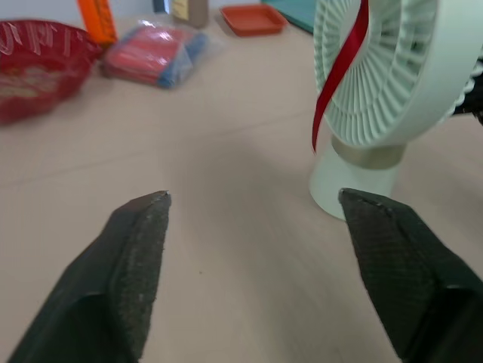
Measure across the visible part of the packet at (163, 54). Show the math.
Physical span ≈ 13.7 cm
Edges: (115, 44), (198, 62)
Span in pixels = √((198 - 115)² + (62 - 44)²) = 85 px
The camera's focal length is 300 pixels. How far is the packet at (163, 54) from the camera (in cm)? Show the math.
Depth = focal length · physical span / span in pixels = 300 · 13.7 / 85 = 48.4 cm
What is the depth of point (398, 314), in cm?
6.8
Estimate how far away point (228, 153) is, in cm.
33.5
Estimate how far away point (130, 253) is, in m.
0.064
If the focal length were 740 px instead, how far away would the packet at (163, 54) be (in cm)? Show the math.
Depth = focal length · physical span / span in pixels = 740 · 13.7 / 85 = 119.3 cm
